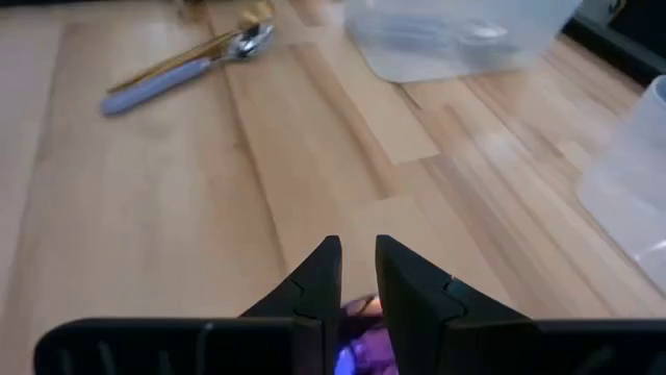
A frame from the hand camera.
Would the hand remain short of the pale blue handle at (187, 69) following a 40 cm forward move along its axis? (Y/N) N.
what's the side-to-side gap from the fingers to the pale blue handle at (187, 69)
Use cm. 13 cm to the left, more or less.
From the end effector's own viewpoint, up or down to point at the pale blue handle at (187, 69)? Looks like up.
